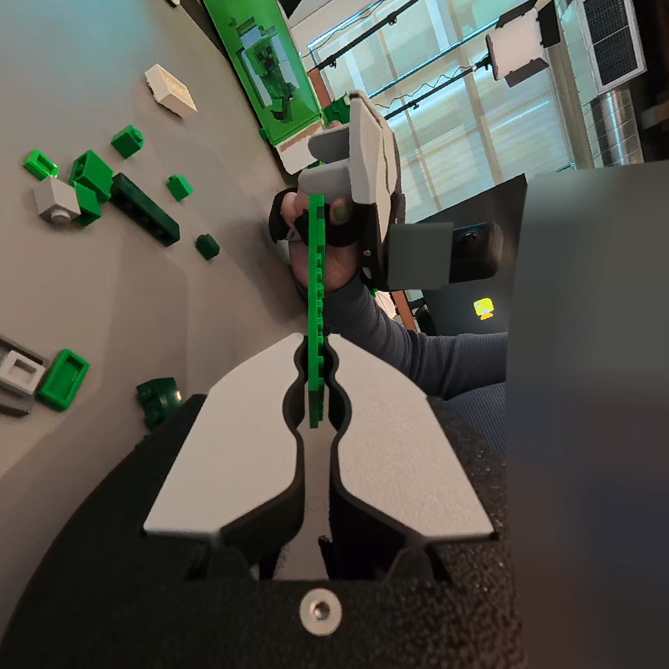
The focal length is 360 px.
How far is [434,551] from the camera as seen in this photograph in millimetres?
60

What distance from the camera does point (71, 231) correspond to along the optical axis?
117mm

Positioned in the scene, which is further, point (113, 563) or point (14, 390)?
point (14, 390)

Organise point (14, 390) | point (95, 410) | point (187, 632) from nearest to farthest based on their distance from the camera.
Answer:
1. point (187, 632)
2. point (14, 390)
3. point (95, 410)

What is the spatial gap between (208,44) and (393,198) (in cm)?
27.5

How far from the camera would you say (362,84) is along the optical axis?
410.6 cm

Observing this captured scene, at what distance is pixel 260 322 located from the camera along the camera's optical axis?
23.7 centimetres

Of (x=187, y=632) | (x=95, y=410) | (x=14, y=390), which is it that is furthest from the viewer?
(x=95, y=410)

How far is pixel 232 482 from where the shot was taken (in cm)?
6.9

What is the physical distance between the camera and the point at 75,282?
0.11m

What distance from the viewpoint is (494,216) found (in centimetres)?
293.8

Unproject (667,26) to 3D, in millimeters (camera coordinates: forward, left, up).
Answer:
(3077, -2520, 2318)

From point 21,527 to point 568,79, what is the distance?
16.000ft

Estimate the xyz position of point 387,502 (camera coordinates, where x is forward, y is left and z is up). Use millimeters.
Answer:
(67, -10, -33)

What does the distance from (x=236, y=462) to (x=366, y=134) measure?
0.674 ft

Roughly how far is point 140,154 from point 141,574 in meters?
0.19

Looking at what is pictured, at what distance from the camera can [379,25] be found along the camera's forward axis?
69.89 inches

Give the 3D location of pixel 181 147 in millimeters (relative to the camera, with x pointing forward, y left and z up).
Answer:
(226, 96, 114)

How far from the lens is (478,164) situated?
4144 millimetres

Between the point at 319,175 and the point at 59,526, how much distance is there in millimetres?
231

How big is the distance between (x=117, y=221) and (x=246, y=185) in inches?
7.91

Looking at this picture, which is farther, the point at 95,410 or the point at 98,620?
the point at 95,410
